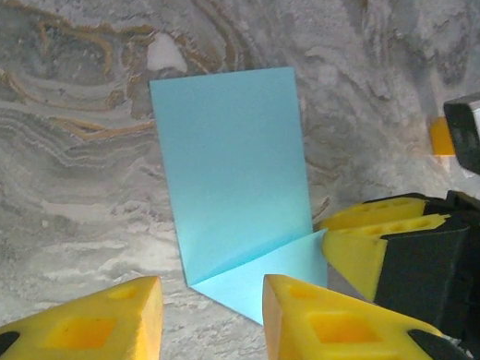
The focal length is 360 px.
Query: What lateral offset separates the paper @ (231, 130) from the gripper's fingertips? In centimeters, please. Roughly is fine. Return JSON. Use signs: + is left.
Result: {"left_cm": -1}
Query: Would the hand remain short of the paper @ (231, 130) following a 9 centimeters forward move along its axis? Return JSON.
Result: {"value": true}
